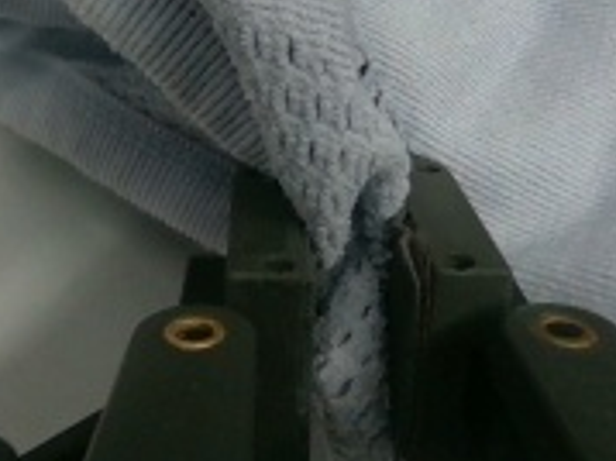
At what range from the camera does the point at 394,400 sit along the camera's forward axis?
0.293 ft

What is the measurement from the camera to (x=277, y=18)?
0.280 ft

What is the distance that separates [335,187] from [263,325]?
0.062 feet

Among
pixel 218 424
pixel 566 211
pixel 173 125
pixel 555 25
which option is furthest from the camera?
pixel 555 25

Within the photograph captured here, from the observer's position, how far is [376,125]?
0.089 meters

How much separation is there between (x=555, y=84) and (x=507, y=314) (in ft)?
0.338

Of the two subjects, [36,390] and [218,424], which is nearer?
[218,424]

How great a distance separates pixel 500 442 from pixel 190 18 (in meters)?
0.059

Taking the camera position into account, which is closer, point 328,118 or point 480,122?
point 328,118

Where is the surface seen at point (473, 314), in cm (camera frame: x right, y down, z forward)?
(1.7, 0.9, 8.1)

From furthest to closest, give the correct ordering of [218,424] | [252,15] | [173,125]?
[173,125], [252,15], [218,424]

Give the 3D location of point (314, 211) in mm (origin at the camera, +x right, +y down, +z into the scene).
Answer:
(1, -2, 90)

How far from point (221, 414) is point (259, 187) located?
0.137 feet

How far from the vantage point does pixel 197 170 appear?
0.120 metres

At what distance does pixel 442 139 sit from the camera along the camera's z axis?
0.483 feet

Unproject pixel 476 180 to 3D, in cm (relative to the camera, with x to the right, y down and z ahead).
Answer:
(3.2, -1.0, 14.5)

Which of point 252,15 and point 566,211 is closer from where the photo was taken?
point 252,15

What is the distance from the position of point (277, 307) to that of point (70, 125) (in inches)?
2.49

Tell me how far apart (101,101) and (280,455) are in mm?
69

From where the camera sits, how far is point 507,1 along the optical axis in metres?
0.176

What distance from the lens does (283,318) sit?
0.262 feet

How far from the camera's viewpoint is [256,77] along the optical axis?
86 millimetres

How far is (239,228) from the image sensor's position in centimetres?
8.9
